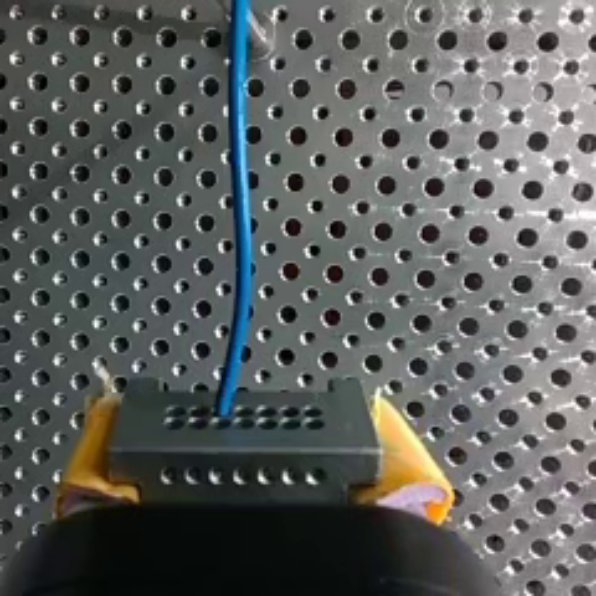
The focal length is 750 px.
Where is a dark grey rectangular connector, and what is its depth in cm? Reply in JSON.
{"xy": [286, 453], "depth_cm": 11.0}
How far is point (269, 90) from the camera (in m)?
0.328
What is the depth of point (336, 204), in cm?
33.2
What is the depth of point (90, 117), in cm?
34.3
